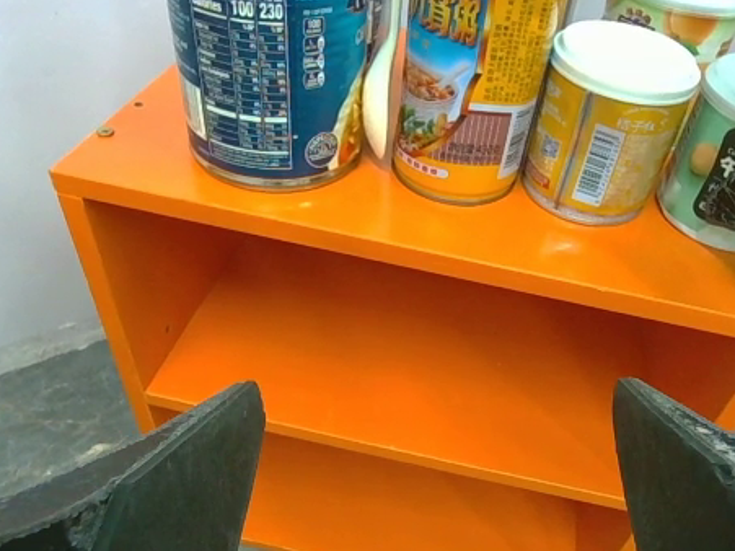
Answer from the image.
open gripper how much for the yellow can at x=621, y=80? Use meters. ~0.061 m
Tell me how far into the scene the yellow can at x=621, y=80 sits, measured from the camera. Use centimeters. ~25.9 cm
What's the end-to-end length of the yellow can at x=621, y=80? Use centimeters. ~9.1 cm
